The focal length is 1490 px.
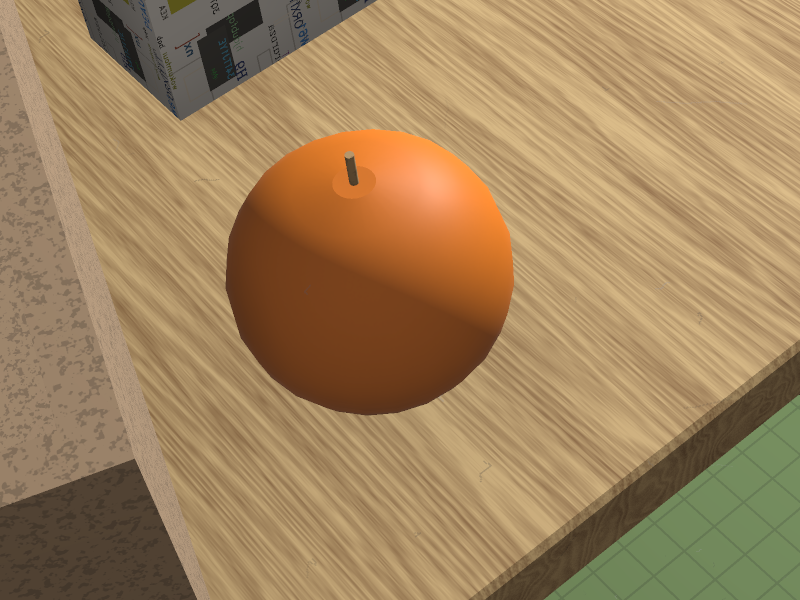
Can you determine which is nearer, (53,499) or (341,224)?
(53,499)

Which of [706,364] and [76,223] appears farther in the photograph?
[706,364]

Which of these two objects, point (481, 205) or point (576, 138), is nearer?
point (481, 205)

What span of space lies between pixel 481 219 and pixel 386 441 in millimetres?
73

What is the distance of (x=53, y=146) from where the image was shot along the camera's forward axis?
0.430 metres

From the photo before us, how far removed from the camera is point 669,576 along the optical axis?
1.155m

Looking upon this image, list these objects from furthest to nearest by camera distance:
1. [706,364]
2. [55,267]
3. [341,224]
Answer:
[706,364]
[341,224]
[55,267]

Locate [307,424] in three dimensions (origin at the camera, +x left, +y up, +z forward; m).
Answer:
(0.026, -0.036, 0.425)

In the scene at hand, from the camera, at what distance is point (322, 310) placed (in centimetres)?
37.4

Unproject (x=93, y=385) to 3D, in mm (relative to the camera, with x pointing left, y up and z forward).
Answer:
(60, -17, 291)

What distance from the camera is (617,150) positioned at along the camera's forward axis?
479 millimetres

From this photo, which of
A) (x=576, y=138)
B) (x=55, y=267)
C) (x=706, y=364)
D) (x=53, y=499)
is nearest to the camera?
(x=53, y=499)

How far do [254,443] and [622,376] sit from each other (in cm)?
10.6

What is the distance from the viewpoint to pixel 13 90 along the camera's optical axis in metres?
0.346

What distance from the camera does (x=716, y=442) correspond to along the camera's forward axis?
0.428 m

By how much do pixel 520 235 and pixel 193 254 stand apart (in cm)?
10.3

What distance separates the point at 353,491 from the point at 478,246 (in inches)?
3.10

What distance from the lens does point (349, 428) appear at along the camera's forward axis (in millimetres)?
423

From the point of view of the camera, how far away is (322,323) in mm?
375

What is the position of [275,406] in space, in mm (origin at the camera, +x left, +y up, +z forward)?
(36, -31, 430)

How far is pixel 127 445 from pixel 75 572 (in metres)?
0.036

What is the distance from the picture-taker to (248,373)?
0.438 meters

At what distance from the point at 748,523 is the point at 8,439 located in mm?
853
